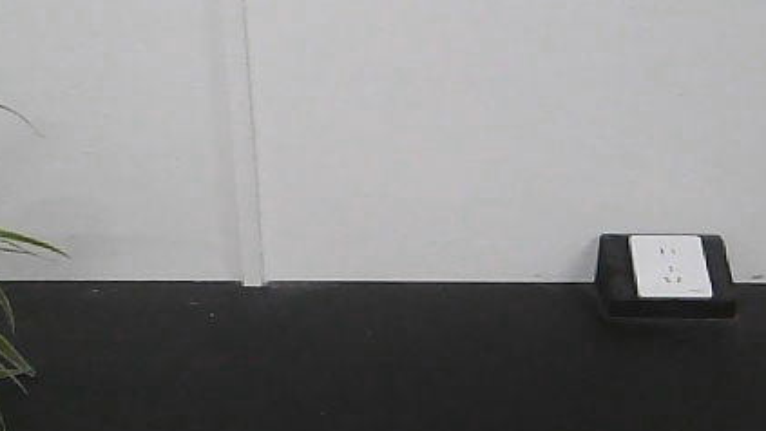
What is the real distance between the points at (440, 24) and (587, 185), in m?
0.259
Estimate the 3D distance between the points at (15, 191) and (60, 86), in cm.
15.2
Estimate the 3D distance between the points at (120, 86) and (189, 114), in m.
0.084
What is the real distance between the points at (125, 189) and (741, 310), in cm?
74.9
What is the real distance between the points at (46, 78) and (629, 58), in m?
0.666
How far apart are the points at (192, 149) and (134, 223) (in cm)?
12.9
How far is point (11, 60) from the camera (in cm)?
103.2
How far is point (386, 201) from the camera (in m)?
1.092
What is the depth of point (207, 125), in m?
1.050
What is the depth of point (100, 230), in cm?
111.0
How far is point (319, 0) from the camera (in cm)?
98.8
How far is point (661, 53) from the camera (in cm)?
101.3
